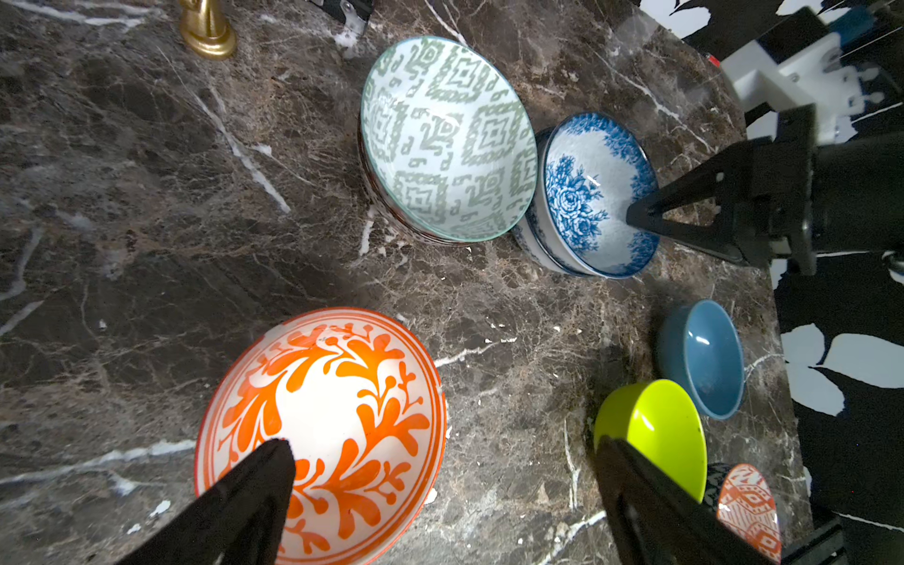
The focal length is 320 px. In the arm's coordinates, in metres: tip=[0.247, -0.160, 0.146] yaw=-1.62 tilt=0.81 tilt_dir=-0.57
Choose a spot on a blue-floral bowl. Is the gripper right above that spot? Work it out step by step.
Blue-floral bowl: pixel (598, 175)
Spot straight below the gripper: (357, 399)
Offset right in the image ≈ 0.184 m
Offset up in the image ≈ 0.162 m
Image right, in the arm's axes = (cos(yaw), sin(yaw)) = (cos(-1.62), sin(-1.62)) = (-0.049, -0.999)
Image up, in the arm's axes = (-sin(yaw), cos(yaw)) = (0.999, -0.049)
Move = offset right * image right + offset up * image up = 0.184 * (-0.049, -0.999) + 0.162 * (0.999, -0.049) = (0.153, -0.192) m
New position = tip + move = (0.247, -0.160) + (0.153, -0.192) = (0.400, -0.352) m
Distance to move = sqrt(0.153^2 + (-0.192)^2) = 0.246 m
Lined up (within 0.02 m)? 0.246 >= 0.02, so no
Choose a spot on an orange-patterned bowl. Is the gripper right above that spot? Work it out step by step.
Orange-patterned bowl: pixel (334, 383)
Spot straight below the gripper: (357, 399)
Offset right in the image ≈ -0.014 m
Offset up in the image ≈ 0.009 m
Image right, in the arm's axes = (cos(yaw), sin(yaw)) = (cos(-1.62), sin(-1.62)) = (-0.049, -0.999)
Image up, in the arm's axes = (-sin(yaw), cos(yaw)) = (0.999, -0.049)
Move = offset right * image right + offset up * image up = -0.014 * (-0.049, -0.999) + 0.009 * (0.999, -0.049) = (0.010, 0.014) m
New position = tip + move = (0.247, -0.160) + (0.010, 0.014) = (0.257, -0.146) m
Distance to move = sqrt(0.010^2 + 0.014^2) = 0.017 m
Lined up (within 0.02 m)? 0.017 < 0.02, so yes
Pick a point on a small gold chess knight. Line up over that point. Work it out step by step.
Small gold chess knight: pixel (208, 34)
Spot straight below the gripper: (357, 399)
Offset right in the image ≈ -0.100 m
Offset up in the image ≈ 0.202 m
Image right, in the arm's axes = (cos(yaw), sin(yaw)) = (cos(-1.62), sin(-1.62)) = (-0.049, -0.999)
Image up, in the arm's axes = (-sin(yaw), cos(yaw)) = (0.999, -0.049)
Move = offset right * image right + offset up * image up = -0.100 * (-0.049, -0.999) + 0.202 * (0.999, -0.049) = (0.207, 0.090) m
New position = tip + move = (0.247, -0.160) + (0.207, 0.090) = (0.454, -0.070) m
Distance to move = sqrt(0.207^2 + 0.090^2) = 0.226 m
Lined up already (within 0.02 m)? 0.226 >= 0.02, so no
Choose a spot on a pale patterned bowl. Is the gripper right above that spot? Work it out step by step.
Pale patterned bowl: pixel (450, 146)
Spot straight below the gripper: (357, 399)
Offset right in the image ≈ 0.054 m
Offset up in the image ≈ 0.166 m
Image right, in the arm's axes = (cos(yaw), sin(yaw)) = (cos(-1.62), sin(-1.62)) = (-0.049, -0.999)
Image up, in the arm's axes = (-sin(yaw), cos(yaw)) = (0.999, -0.049)
Move = offset right * image right + offset up * image up = 0.054 * (-0.049, -0.999) + 0.166 * (0.999, -0.049) = (0.163, -0.062) m
New position = tip + move = (0.247, -0.160) + (0.163, -0.062) = (0.410, -0.222) m
Distance to move = sqrt(0.163^2 + (-0.062)^2) = 0.174 m
Lined up (within 0.02 m)? 0.174 >= 0.02, so no
